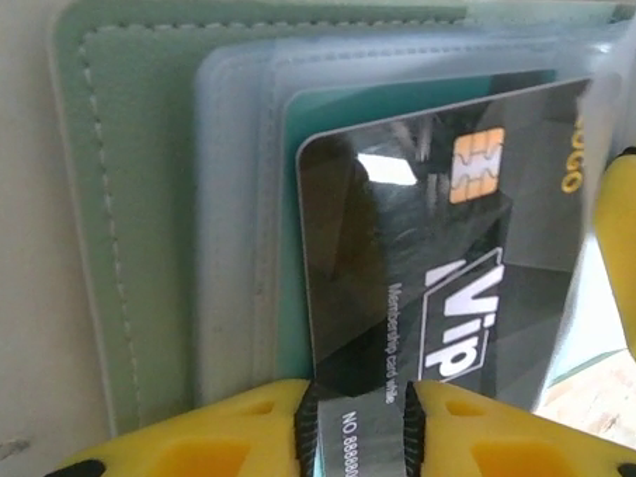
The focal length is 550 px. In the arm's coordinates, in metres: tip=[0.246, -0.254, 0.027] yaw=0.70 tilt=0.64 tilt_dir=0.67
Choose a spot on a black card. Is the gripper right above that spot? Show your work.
Black card: at (435, 270)
Where the gripper would land: (358, 403)
Offset right in the image ≈ 0.015 m
Offset up in the image ≈ 0.023 m
Image right, in the arm's axes = (cos(yaw), sin(yaw)) = (cos(0.70), sin(0.70)) = (0.765, 0.644)
Image up, in the arm's axes = (-sin(yaw), cos(yaw)) = (-0.644, 0.765)
Move = offset right · image right + offset up · image up = 0.015 · (0.765, 0.644) + 0.023 · (-0.644, 0.765) = (-0.003, 0.027) m
Goal = tip + move = (0.246, -0.254) + (-0.003, 0.027) = (0.243, -0.227) m
Length of the move = √((-0.003)² + 0.027²) = 0.027 m
Lined up (within 0.02 m)? 0.027 ≥ 0.02, so no
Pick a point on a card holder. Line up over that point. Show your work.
Card holder: at (127, 213)
Where the gripper would land: (358, 403)
Offset right in the image ≈ -0.028 m
Offset up in the image ≈ 0.042 m
Image right, in the arm's axes = (cos(yaw), sin(yaw)) = (cos(0.70), sin(0.70)) = (0.765, 0.644)
Image up, in the arm's axes = (-sin(yaw), cos(yaw)) = (-0.644, 0.765)
Move = offset right · image right + offset up · image up = -0.028 · (0.765, 0.644) + 0.042 · (-0.644, 0.765) = (-0.048, 0.014) m
Goal = tip + move = (0.246, -0.254) + (-0.048, 0.014) = (0.198, -0.240) m
Length of the move = √((-0.048)² + 0.014²) = 0.050 m
Already lined up (within 0.02 m)? 0.050 ≥ 0.02, so no
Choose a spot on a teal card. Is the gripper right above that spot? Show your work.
Teal card: at (337, 108)
Where the gripper would land: (358, 403)
Offset right in the image ≈ -0.002 m
Offset up in the image ≈ 0.052 m
Image right, in the arm's axes = (cos(yaw), sin(yaw)) = (cos(0.70), sin(0.70)) = (0.765, 0.644)
Image up, in the arm's axes = (-sin(yaw), cos(yaw)) = (-0.644, 0.765)
Move = offset right · image right + offset up · image up = -0.002 · (0.765, 0.644) + 0.052 · (-0.644, 0.765) = (-0.035, 0.038) m
Goal = tip + move = (0.246, -0.254) + (-0.035, 0.038) = (0.211, -0.216) m
Length of the move = √((-0.035)² + 0.038²) = 0.052 m
Lined up (within 0.02 m)? 0.052 ≥ 0.02, so no
